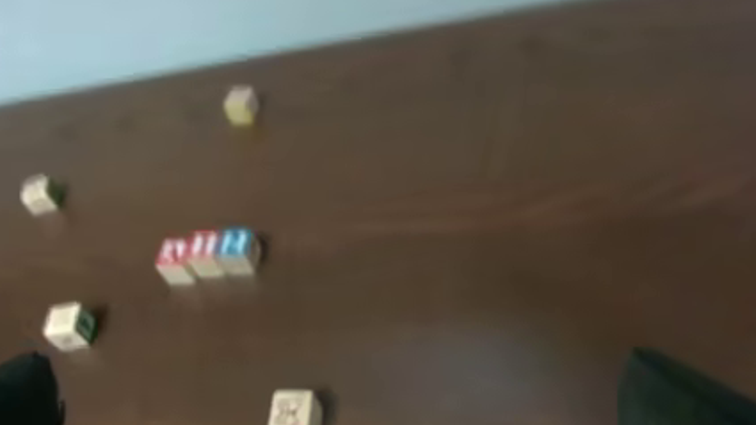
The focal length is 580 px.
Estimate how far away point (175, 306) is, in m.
0.537
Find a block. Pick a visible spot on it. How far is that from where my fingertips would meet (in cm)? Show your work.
Where the fingertips would meet: at (326, 392), depth: about 9.5 cm
Block: at (294, 408), depth: about 40.6 cm
Ahead = object depth - fingertip depth = 40.6 - 9.5 = 31.1 cm
Right of the fingertips: about -2.3 cm
Down from the fingertips: about 12.6 cm
Distance = sqrt(ahead^2 + right^2 + down^2) = sqrt(31.1^2 + (-2.3)^2 + 12.6^2) = 33.6 cm
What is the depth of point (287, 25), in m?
0.800
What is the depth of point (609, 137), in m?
0.541
